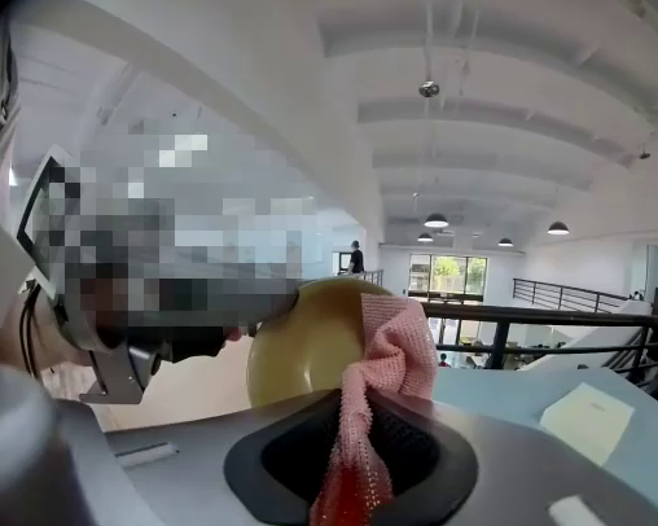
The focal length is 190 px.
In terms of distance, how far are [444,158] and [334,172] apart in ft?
10.291

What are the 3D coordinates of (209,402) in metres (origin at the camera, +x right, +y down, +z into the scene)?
(-0.446, 0.476, 0.549)

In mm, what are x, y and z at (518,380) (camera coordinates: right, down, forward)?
(810, 484, 516)

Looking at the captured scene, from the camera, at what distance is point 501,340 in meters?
0.750

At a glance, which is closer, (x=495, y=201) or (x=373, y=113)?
(x=373, y=113)

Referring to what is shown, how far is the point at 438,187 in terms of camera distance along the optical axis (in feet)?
16.974

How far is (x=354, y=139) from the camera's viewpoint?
10.533ft

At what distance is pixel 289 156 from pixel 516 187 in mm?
6019

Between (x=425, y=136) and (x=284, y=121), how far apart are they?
10.806ft

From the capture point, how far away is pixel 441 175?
4539 millimetres

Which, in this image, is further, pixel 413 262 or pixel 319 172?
pixel 413 262

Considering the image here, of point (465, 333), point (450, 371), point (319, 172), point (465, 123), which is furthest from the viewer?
point (465, 333)

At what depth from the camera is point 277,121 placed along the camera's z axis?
4.578 feet

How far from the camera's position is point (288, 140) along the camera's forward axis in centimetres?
158.6

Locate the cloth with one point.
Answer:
[376, 358]

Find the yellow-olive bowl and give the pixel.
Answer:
[293,358]

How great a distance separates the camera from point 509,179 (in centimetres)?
376.1

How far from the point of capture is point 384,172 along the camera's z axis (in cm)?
492.6

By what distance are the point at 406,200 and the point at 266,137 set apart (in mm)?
5488
